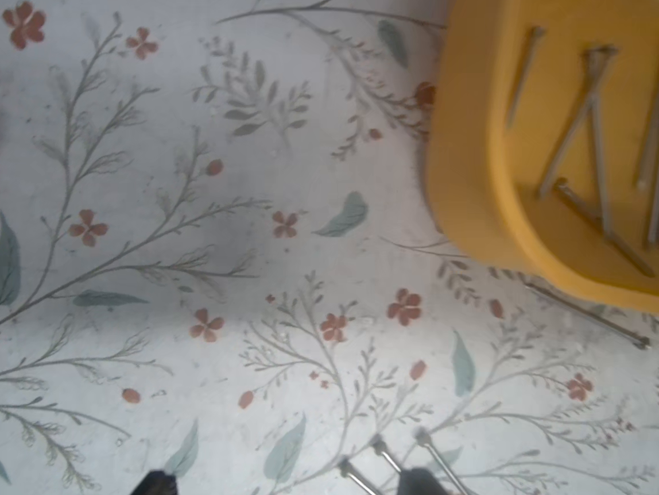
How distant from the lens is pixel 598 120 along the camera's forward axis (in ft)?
0.690

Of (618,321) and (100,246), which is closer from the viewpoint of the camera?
(100,246)

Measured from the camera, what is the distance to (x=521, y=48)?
0.202m

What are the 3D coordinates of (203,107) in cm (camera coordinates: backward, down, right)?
(-16.5, -5.6, -5.5)

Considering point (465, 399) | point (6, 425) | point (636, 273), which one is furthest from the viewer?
point (636, 273)

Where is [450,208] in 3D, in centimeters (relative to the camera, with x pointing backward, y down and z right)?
(-16.4, -1.4, 4.7)

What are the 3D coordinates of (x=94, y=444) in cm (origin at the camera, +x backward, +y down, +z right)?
(-14.8, 7.8, -10.0)

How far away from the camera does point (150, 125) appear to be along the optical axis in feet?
0.520

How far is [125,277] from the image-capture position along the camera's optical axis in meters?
0.154

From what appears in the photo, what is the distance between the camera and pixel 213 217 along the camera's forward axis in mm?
165

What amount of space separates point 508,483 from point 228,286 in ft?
0.551

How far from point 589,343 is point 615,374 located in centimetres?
2.3

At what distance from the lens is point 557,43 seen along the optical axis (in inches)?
8.15

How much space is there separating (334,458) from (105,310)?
0.395 ft

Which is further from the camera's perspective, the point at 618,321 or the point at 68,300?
the point at 618,321

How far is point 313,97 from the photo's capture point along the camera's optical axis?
178 millimetres

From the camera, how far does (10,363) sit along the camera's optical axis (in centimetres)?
14.1

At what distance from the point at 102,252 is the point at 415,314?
0.143 meters

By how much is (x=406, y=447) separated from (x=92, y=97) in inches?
7.99

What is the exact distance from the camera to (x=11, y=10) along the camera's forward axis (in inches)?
5.70

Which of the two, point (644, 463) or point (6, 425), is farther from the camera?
point (644, 463)

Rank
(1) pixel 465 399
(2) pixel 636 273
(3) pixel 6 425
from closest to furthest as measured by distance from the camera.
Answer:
(3) pixel 6 425 → (1) pixel 465 399 → (2) pixel 636 273

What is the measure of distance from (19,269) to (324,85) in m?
0.149
